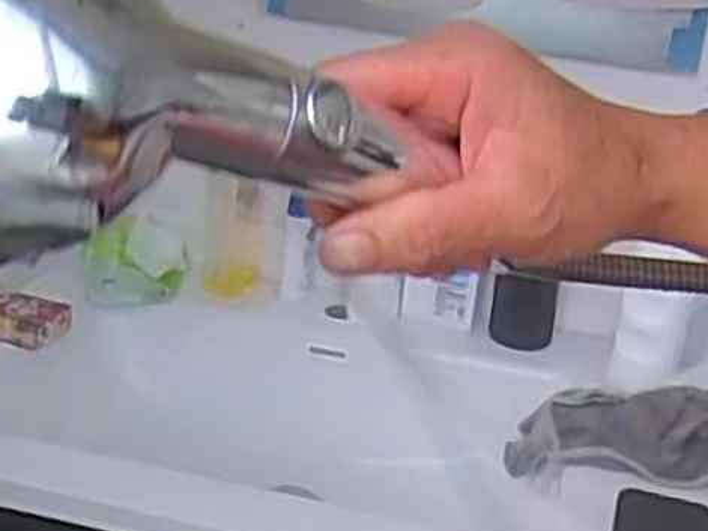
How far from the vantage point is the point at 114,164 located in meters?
0.238

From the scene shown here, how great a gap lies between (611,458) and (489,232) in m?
0.725

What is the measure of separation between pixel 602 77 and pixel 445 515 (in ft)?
1.654

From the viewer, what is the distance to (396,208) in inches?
11.38

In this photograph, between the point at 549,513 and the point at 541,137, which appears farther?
the point at 549,513

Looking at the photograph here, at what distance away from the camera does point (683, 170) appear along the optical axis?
326 mm

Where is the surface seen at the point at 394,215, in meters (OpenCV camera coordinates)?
(0.011, -0.014, 0.289)

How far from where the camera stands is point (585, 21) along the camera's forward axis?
1134 mm

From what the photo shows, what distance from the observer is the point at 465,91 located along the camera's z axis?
0.986 ft

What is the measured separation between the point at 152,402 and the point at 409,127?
93.4 centimetres

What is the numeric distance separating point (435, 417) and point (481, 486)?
8.7 centimetres

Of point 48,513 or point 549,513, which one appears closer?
point 48,513

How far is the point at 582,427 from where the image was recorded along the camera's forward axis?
101.6cm

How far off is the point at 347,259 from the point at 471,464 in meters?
0.915

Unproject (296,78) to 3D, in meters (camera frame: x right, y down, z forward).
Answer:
(-0.014, -0.046, 0.265)

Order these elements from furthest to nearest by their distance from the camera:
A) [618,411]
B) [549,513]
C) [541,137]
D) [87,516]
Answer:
1. [549,513]
2. [618,411]
3. [87,516]
4. [541,137]

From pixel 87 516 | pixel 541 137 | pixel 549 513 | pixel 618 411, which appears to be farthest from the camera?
pixel 549 513

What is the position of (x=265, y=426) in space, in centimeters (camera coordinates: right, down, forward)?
(-9.5, 17.3, 118.6)

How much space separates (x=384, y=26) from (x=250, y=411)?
45.2 centimetres

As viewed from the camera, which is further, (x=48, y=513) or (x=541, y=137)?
(x=48, y=513)

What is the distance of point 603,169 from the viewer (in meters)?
0.310

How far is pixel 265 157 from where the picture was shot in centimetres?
26.4

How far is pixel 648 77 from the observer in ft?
3.827
